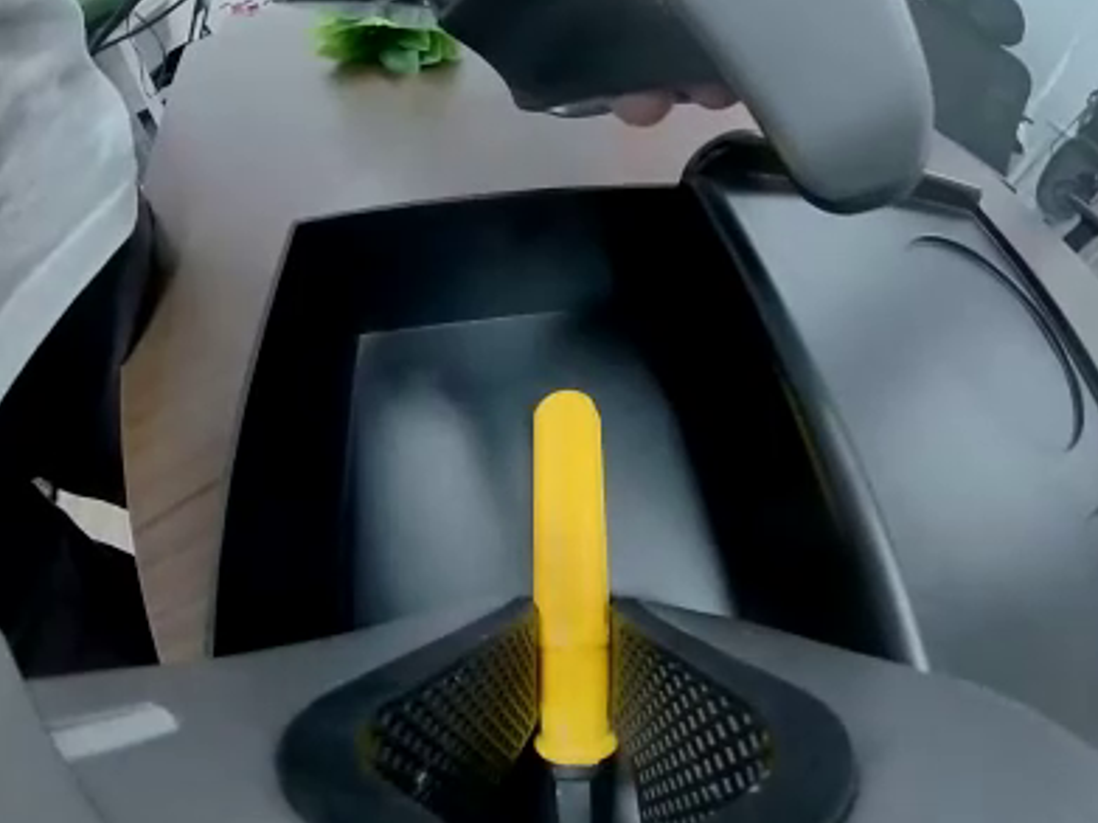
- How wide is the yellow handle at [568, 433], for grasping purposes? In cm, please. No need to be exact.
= 2
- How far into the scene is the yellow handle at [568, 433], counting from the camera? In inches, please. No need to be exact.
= 5
